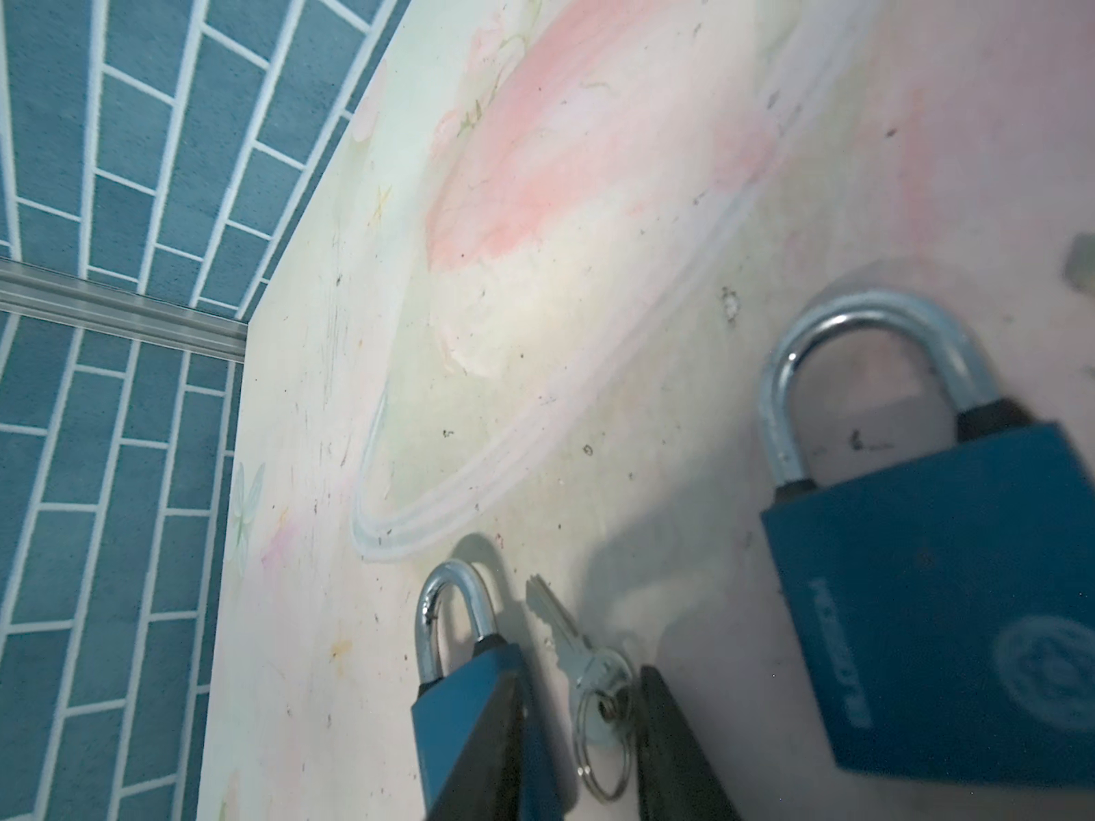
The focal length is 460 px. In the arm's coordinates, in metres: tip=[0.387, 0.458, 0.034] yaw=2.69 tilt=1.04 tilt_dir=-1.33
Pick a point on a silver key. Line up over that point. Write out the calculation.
Silver key: at (575, 657)
Spot straight below the gripper: (613, 682)
Offset right in the picture: about -0.012 m
Offset up in the picture: about 0.003 m
Picture right, in the arm's axes = (cos(yaw), sin(yaw)) = (cos(2.69), sin(2.69)) = (-0.900, 0.436)
Picture up, in the arm's axes = (-sin(yaw), cos(yaw)) = (-0.436, -0.900)
Move = offset right * picture right + offset up * picture up = -0.012 * (-0.900, 0.436) + 0.003 * (-0.436, -0.900) = (0.009, -0.008) m
Goal = tip + move = (0.387, 0.458) + (0.009, -0.008) = (0.396, 0.450) m
Length of the move = sqrt(0.009^2 + (-0.008)^2) = 0.012 m
Already lined up (within 0.02 m)? 0.012 < 0.02, so yes
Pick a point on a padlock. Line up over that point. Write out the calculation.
Padlock: at (452, 703)
Spot straight below the gripper: (613, 682)
Offset right in the picture: about -0.037 m
Offset up in the picture: about -0.008 m
Picture right, in the arm's axes = (cos(yaw), sin(yaw)) = (cos(2.69), sin(2.69)) = (-0.900, 0.436)
Picture up, in the arm's axes = (-sin(yaw), cos(yaw)) = (-0.436, -0.900)
Move = offset right * picture right + offset up * picture up = -0.037 * (-0.900, 0.436) + (-0.008) * (-0.436, -0.900) = (0.037, -0.009) m
Goal = tip + move = (0.387, 0.458) + (0.037, -0.009) = (0.424, 0.449) m
Length of the move = sqrt(0.037^2 + (-0.009)^2) = 0.038 m
Already lined up (within 0.02 m)? 0.038 >= 0.02, so no
